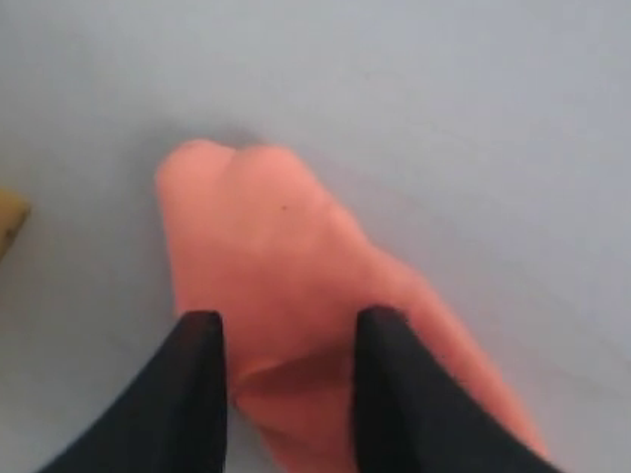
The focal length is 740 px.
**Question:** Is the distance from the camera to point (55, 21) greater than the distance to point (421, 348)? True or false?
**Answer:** true

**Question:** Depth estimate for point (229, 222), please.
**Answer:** ~138mm

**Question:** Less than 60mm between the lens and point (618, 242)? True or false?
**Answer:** false

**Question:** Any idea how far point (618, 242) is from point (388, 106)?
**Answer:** ~49mm

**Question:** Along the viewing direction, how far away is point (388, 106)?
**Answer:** ~151mm

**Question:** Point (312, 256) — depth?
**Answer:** ~135mm

